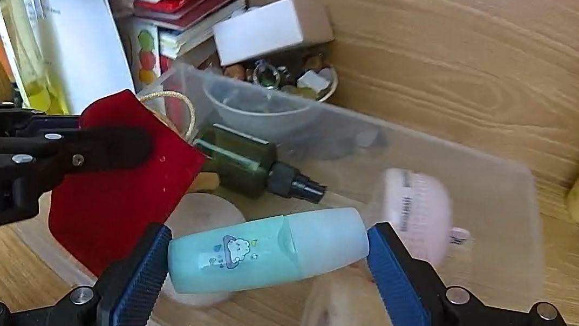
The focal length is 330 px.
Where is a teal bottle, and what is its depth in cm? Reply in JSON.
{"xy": [267, 256], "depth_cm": 10.6}
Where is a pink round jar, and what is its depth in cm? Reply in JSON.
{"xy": [419, 213], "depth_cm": 13.5}
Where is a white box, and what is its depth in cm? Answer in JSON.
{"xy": [267, 32], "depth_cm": 22.7}
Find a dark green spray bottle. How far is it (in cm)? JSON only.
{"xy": [240, 159], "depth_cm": 21.5}
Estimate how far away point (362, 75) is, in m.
0.289
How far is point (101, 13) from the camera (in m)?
0.202
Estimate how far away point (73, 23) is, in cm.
23.4
